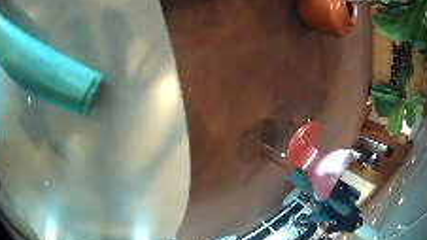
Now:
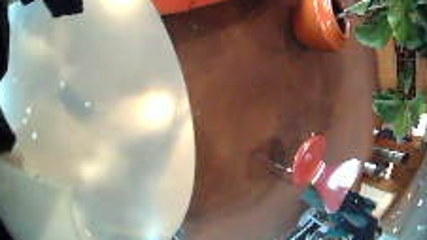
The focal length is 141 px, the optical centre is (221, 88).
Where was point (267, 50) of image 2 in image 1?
[269, 25]
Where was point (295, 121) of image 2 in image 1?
[290, 104]
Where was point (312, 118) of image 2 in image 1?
[307, 102]
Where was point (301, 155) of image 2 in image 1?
[295, 141]
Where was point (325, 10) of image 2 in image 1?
out of view
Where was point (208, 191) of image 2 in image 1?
[198, 171]
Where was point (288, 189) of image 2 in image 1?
[276, 171]
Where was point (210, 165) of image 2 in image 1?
[201, 144]
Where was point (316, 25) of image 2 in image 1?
[323, 6]
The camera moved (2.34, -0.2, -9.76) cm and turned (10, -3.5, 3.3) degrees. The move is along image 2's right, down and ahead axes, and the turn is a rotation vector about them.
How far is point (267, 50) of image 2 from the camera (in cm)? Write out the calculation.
Match in image 1: (269, 25)
Lens distortion: too large to triangulate
Depth: about 127.0 cm
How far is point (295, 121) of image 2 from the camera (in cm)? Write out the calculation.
Match in image 1: (290, 104)
Lens distortion: too large to triangulate
Depth: about 146.7 cm
